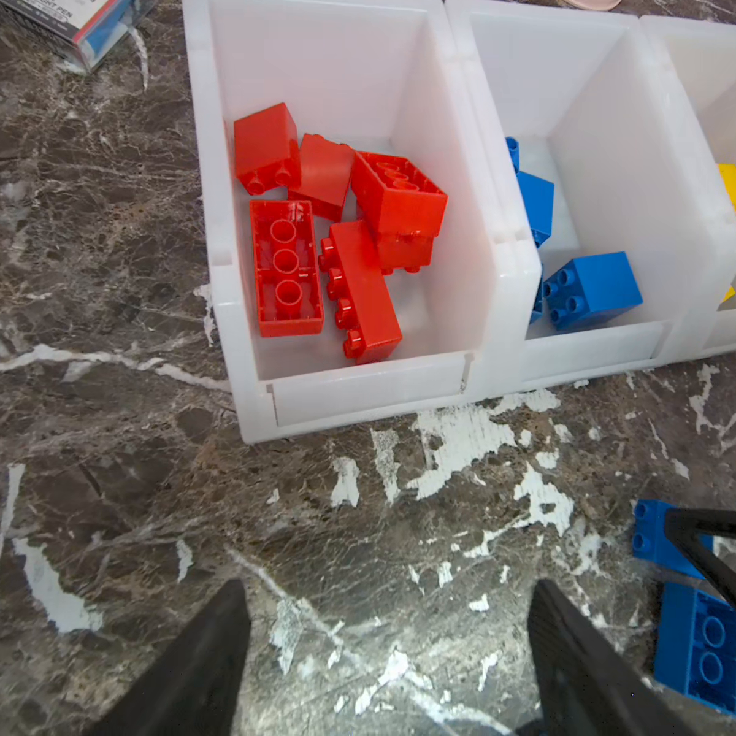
Question: To touch the blue lego seen at column 701, row 632 and then the small red lego seen at column 349, row 262, should the gripper travel to the left or right?
Answer: left

Question: Suppose the small red lego seen at column 349, row 262 was accidentally set down in the blue lego seen at column 701, row 632's spot. To return it, should it go right or left in this view?
Answer: left

Question: If you cropped rows off the bottom of the photo one at a time, which of the small red lego seen at column 349, row 262 or the blue lego seen at column 701, row 632 would disappear first?
Answer: the blue lego

